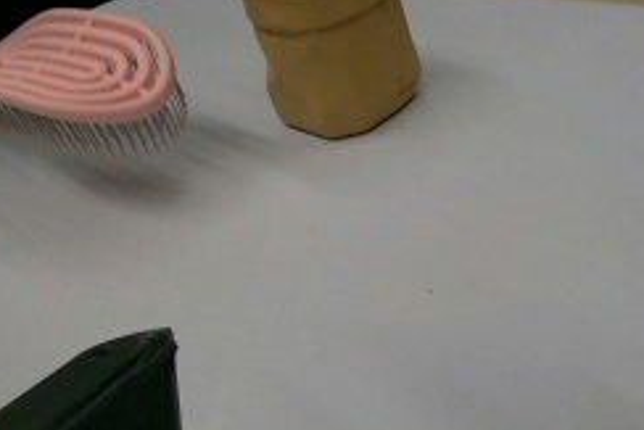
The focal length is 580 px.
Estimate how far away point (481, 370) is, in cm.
18.7
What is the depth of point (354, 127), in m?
0.30
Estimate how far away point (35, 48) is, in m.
0.28
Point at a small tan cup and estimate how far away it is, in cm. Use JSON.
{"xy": [333, 30], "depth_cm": 26.9}
